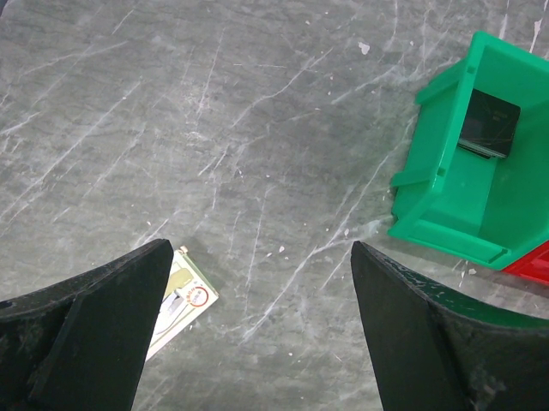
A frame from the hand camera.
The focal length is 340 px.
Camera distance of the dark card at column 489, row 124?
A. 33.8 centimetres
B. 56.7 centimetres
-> A. 33.8 centimetres
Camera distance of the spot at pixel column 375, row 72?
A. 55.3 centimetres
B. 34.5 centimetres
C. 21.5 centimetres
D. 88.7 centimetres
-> B. 34.5 centimetres
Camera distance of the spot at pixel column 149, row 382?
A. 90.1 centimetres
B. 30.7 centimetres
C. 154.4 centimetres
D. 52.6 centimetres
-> B. 30.7 centimetres
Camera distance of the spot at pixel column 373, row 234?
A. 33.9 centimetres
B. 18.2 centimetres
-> A. 33.9 centimetres
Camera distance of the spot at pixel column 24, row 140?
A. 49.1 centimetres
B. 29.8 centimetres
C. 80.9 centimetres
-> B. 29.8 centimetres
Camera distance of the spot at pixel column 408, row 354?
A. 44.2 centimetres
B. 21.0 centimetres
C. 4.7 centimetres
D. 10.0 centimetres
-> D. 10.0 centimetres
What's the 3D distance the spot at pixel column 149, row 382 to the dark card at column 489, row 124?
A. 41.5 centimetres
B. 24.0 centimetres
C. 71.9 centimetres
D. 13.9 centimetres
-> A. 41.5 centimetres
